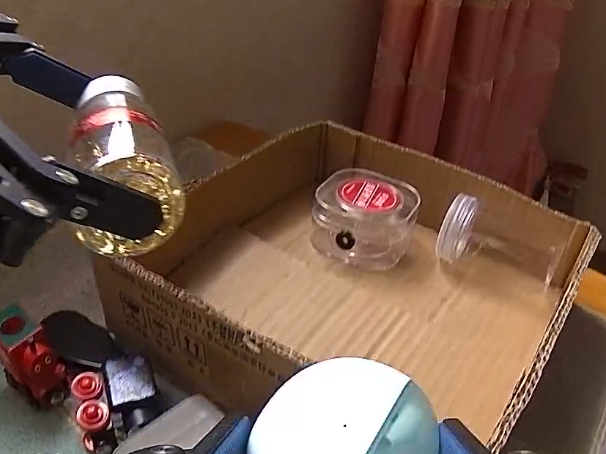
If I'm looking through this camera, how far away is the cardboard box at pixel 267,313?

It's about 35.4 cm away.

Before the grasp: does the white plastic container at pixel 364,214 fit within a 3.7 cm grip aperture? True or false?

false

